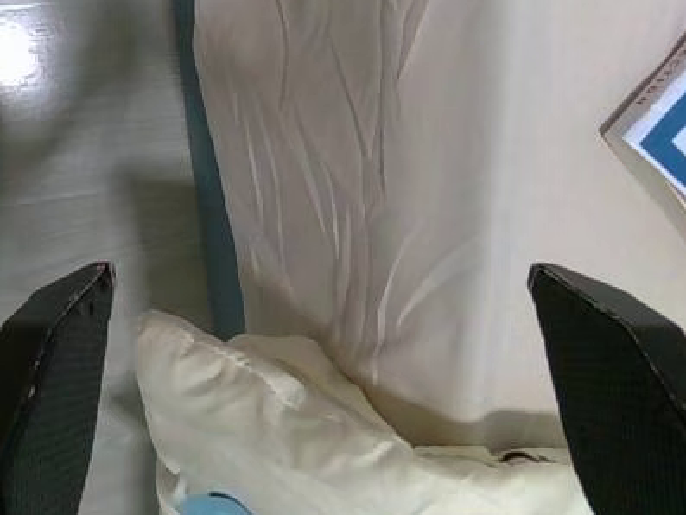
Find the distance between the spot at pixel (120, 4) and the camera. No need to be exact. 58 cm
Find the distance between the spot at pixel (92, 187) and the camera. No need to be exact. 63 cm
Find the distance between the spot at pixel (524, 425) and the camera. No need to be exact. 30 cm
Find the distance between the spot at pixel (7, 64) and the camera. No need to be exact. 56 cm
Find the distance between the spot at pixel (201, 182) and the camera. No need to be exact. 66 cm
